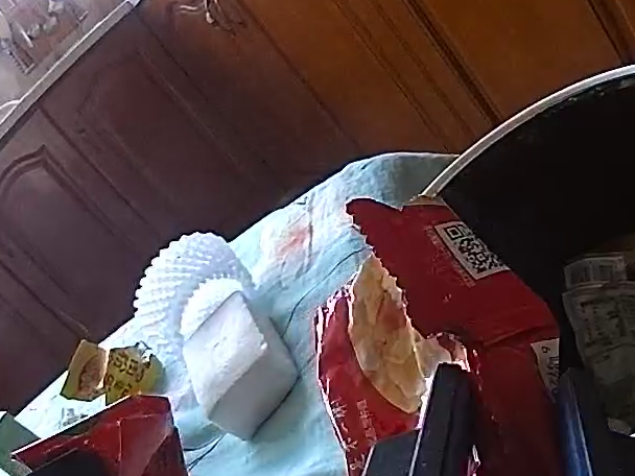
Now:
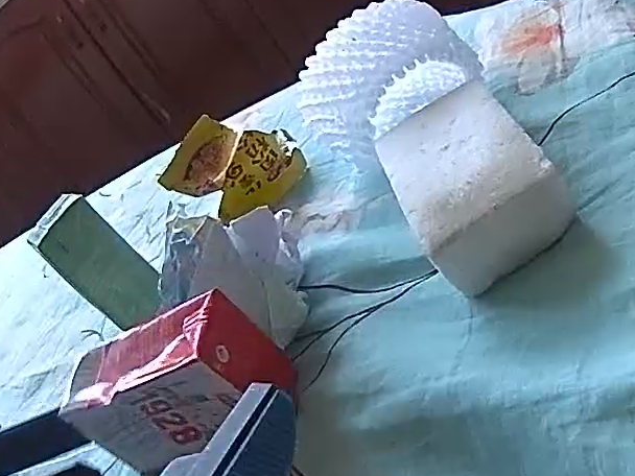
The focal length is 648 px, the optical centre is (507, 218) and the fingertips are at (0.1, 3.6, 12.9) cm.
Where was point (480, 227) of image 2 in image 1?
[232, 394]
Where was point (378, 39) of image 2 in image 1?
[175, 272]
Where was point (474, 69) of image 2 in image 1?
[244, 279]
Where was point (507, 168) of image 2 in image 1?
[244, 353]
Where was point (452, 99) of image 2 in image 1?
[223, 308]
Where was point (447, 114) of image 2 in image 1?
[219, 319]
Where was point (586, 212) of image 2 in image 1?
[305, 370]
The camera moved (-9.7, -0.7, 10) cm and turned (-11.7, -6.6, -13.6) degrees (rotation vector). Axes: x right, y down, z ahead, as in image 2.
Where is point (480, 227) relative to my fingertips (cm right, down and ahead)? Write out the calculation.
Same point in image 1: (232, 394)
Lens distortion: too large to triangulate
Depth: about 19.9 cm
Right of the camera = (x - centre x) * depth / focal length = (480 - 507) * 19.9 / 648 = -0.8 cm
Down from the camera = (y - centre y) * depth / focal length = (227 - 218) * 19.9 / 648 = 0.3 cm
Offset = (right, down, depth) - fingertips = (-0.8, 0.3, 19.9) - (0.1, 3.6, 12.9) = (-0.9, -3.3, 7.0) cm
Would the fingertips close on that exact spot? no
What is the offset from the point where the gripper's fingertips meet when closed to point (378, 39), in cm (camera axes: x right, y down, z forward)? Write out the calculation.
Same point in image 1: (175, 272)
Lens distortion: too large to triangulate
Depth: about 26.9 cm
Right of the camera: about -5.6 cm
Down from the camera: about -7.8 cm
Offset = (right, down, depth) - fingertips = (-5.6, -7.8, 26.9) - (0.1, 3.6, 12.9) = (-5.7, -11.4, 14.0) cm
Would the fingertips close on that exact spot? no
